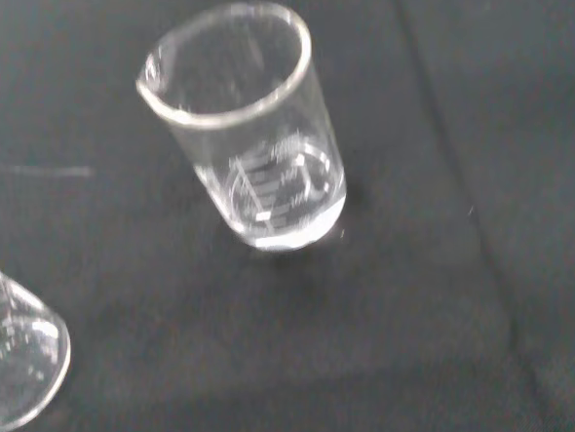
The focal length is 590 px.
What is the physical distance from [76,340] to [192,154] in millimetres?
111

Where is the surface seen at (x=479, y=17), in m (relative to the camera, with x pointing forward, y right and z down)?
(0.355, 0.114, -0.118)

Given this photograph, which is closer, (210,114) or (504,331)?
(504,331)

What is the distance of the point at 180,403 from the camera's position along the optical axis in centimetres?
25.8

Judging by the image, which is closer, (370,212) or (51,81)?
(370,212)

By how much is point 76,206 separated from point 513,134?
0.24 m

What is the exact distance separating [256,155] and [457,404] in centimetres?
12.6

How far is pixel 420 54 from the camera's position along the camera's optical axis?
13.72 inches

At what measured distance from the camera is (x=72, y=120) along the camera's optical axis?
1.278ft

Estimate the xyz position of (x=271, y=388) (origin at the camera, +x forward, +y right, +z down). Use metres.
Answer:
(0.252, -0.007, 0.073)

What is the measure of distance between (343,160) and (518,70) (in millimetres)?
108

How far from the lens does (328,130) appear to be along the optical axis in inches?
10.80

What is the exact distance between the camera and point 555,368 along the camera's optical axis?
0.753 ft

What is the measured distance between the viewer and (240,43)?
0.26 metres

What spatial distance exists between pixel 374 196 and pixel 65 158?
0.20 metres

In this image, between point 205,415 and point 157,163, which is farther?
point 157,163

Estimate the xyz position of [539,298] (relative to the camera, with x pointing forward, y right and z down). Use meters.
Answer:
(0.247, 0.104, 0.034)

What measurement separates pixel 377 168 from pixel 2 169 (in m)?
0.24

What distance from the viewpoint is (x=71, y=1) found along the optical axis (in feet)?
1.56

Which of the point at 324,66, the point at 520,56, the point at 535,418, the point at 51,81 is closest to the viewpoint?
the point at 535,418

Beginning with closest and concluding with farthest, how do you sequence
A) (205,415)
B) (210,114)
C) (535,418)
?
(535,418) < (205,415) < (210,114)

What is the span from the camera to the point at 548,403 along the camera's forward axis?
22.3cm

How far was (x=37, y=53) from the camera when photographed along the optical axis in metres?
0.45
